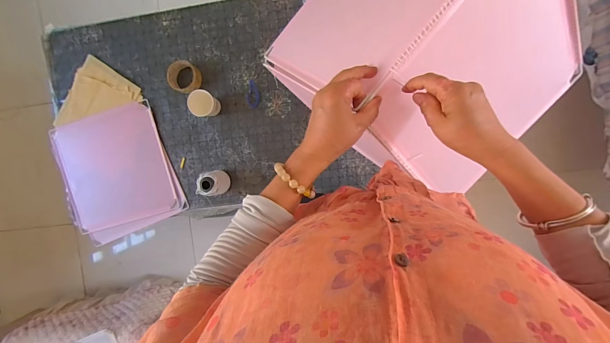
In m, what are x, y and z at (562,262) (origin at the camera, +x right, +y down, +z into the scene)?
(0.264, 0.093, 0.299)

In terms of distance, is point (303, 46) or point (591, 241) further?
point (303, 46)

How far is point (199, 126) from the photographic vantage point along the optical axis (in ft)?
2.97

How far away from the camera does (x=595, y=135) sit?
0.94 metres

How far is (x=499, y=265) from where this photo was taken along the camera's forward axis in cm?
18.0

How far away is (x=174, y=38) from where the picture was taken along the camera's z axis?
0.91 m

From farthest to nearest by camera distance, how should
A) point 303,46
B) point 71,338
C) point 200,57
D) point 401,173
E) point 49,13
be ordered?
point 49,13 → point 71,338 → point 200,57 → point 303,46 → point 401,173

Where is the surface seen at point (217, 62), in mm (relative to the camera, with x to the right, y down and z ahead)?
(-264, -331, 885)

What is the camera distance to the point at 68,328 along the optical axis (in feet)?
3.62

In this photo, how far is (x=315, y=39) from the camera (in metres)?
0.58

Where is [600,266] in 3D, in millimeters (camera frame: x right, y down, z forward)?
(272, 87, 268)

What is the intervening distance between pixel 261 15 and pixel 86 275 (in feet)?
5.01

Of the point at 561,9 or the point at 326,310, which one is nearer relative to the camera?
the point at 326,310

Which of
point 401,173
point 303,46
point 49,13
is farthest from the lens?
point 49,13

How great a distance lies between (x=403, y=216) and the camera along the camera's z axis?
0.860 feet

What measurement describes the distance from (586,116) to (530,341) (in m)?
1.17

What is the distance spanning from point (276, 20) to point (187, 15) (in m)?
0.28

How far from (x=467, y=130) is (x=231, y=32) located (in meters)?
0.79

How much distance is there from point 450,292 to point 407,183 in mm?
206

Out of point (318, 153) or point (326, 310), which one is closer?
point (326, 310)

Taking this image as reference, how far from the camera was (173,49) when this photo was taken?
0.91 metres

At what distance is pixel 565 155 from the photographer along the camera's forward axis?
3.305 ft

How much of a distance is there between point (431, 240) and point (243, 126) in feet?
2.49
